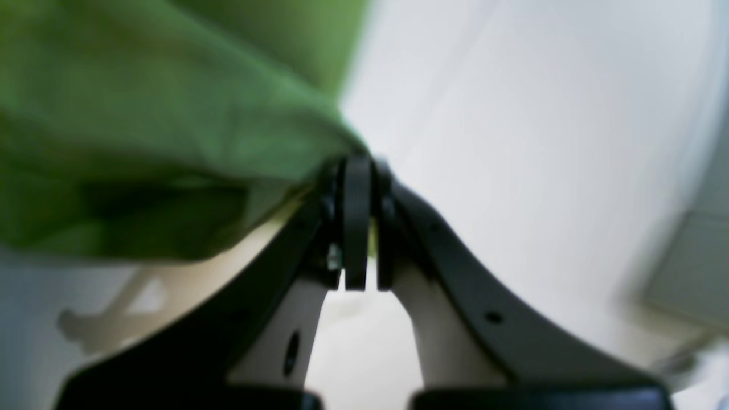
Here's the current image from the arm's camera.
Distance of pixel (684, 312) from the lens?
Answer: 28.9 cm
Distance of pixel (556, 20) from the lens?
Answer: 22.4 cm
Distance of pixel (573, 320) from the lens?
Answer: 29.3 cm
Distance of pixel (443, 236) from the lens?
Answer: 7.9 cm
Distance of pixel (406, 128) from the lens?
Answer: 20.2 cm
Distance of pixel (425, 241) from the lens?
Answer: 7.6 cm
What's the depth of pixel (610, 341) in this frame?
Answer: 31.9 cm
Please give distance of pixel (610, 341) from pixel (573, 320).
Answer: 7.0 cm
